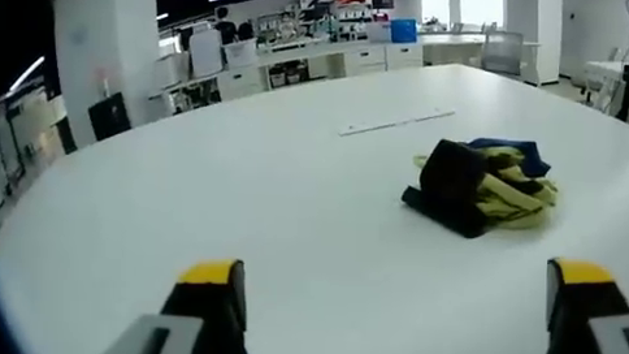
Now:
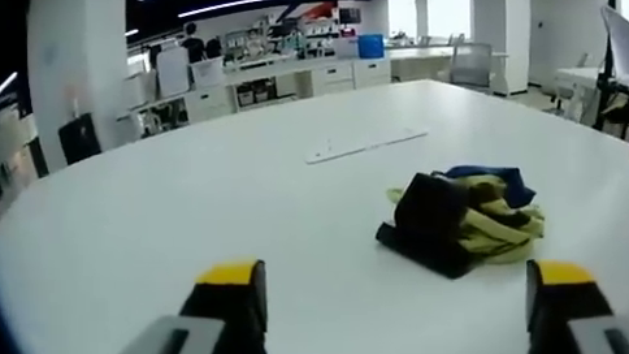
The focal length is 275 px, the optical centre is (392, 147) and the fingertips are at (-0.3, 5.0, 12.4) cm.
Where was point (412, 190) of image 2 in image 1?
[435, 156]
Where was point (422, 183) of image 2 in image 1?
[445, 148]
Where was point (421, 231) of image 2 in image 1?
[443, 194]
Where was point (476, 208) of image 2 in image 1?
[493, 174]
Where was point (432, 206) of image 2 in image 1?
[453, 172]
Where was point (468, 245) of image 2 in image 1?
[485, 208]
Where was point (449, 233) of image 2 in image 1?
[468, 197]
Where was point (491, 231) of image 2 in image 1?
[508, 196]
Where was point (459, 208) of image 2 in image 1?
[478, 173]
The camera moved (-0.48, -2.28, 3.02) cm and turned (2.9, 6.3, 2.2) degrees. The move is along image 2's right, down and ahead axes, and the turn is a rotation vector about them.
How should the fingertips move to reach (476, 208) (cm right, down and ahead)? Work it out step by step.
Same point in image 1: (493, 174)
Lens distortion: too large to triangulate
Estimated depth ~ 29.5 cm
Right of the camera ~ 9.4 cm
Down from the camera ~ 6.9 cm
Offset = (right, down, depth) - fingertips = (9.4, 6.9, 29.5) - (-0.3, 5.0, 12.4) = (9.7, 1.9, 17.1) cm
Between the fingers? no
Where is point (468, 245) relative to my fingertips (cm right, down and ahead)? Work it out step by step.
Same point in image 1: (485, 208)
Lens distortion: too large to triangulate
Estimated depth ~ 28.3 cm
Right of the camera ~ 8.4 cm
Down from the camera ~ 10.8 cm
Offset = (right, down, depth) - fingertips = (8.4, 10.8, 28.3) - (-0.3, 5.0, 12.4) = (8.7, 5.8, 15.9) cm
Between the fingers? no
